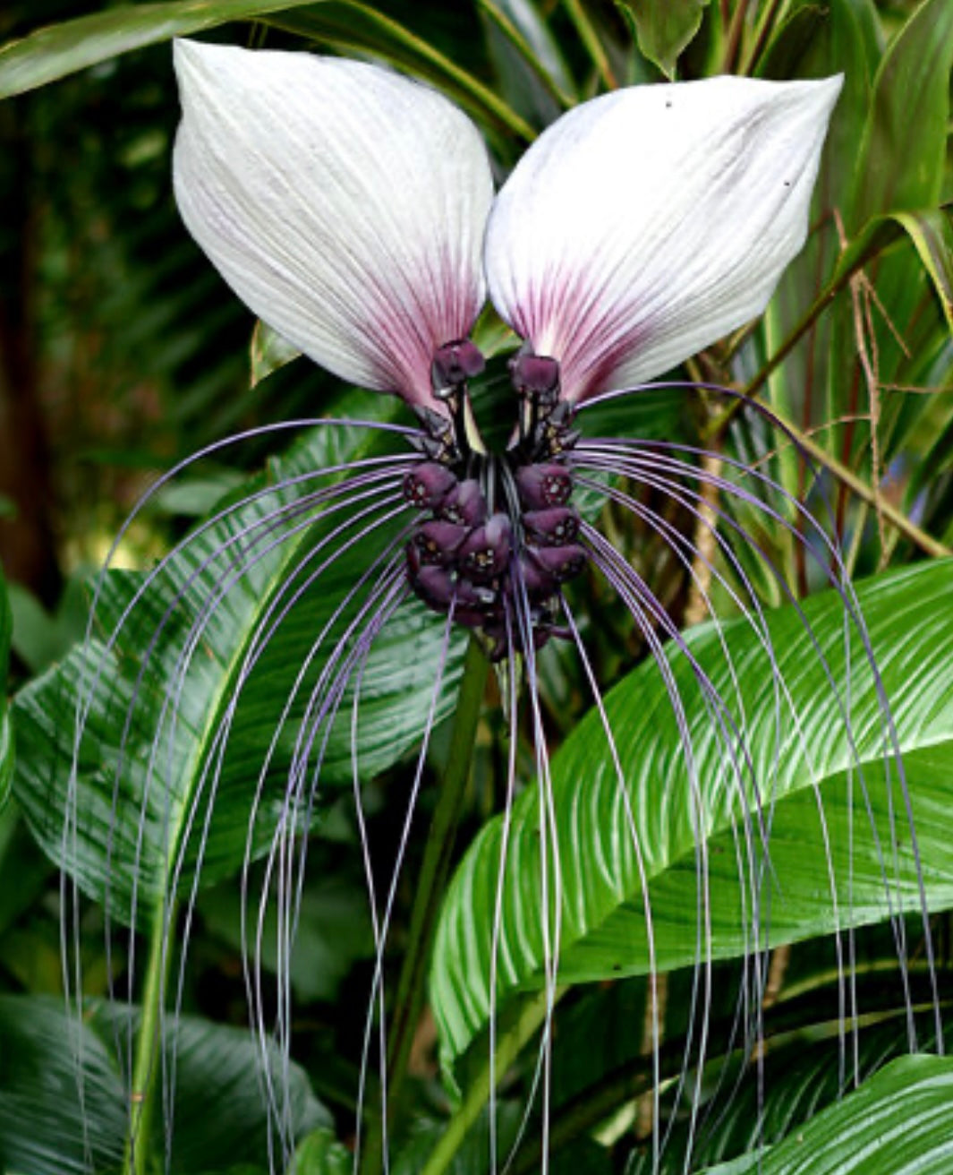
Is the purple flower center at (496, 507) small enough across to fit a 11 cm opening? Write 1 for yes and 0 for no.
1
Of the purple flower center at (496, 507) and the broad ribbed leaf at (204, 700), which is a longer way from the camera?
Probably the broad ribbed leaf.
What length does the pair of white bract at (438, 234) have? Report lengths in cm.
18.6 cm.
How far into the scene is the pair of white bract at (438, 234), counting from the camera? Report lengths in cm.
The camera is 64.0 cm from the pair of white bract at (438, 234).
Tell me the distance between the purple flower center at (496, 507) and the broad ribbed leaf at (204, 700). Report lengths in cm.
22.8 cm or so.
